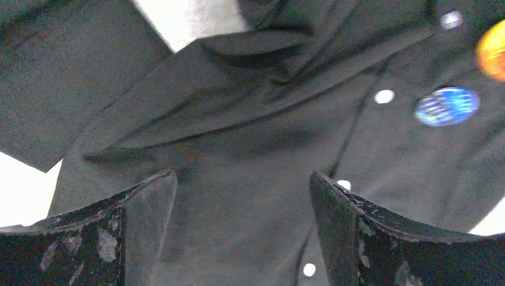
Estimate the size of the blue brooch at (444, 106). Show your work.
Actual size ≈ 5.5 cm
Edges: (415, 113), (478, 99)
Apparent size = √((478 − 415)² + (113 − 99)²) = 65 px
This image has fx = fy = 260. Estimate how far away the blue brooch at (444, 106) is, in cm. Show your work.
Distance from the camera = focal length × actual size ÷ apparent size = 260 × 5.5 ÷ 65 = 22.0 cm
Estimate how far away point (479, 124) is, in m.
0.24
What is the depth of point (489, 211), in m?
0.28
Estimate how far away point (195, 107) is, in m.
0.17
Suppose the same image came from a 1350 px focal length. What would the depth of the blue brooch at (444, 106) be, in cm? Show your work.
Distance from the camera = focal length × actual size ÷ apparent size = 1350 × 5.5 ÷ 65 = 114.2 cm
